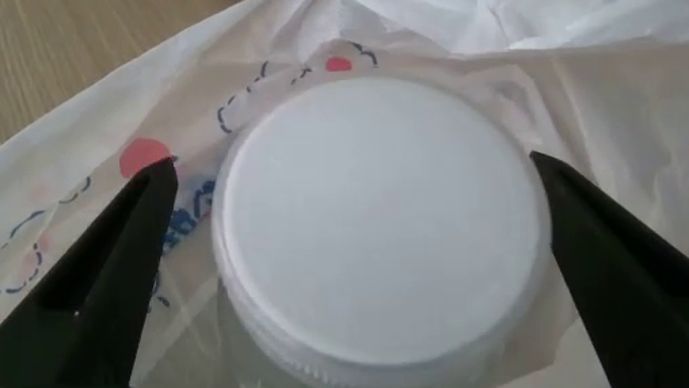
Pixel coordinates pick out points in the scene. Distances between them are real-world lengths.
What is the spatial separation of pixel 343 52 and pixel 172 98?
0.273 feet

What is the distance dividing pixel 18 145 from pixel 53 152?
0.014 m

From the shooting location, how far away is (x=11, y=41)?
24.5 centimetres

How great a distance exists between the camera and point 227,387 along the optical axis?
0.214 metres

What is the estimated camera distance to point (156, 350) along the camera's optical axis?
0.725ft

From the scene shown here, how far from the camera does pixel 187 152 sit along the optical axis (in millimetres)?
228

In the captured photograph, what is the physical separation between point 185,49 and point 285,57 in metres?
0.045

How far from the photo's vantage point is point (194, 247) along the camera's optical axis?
248mm

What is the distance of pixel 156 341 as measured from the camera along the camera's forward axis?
0.733 ft

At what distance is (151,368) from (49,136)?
0.399 ft

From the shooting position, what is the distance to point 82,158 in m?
0.192

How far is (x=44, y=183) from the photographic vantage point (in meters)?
0.185

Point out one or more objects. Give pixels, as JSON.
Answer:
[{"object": "cap", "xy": [383, 221]}]

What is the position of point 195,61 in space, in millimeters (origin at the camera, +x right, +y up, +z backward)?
(-68, 60, -197)

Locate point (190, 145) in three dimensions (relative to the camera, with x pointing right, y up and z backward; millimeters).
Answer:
(-80, 25, -226)
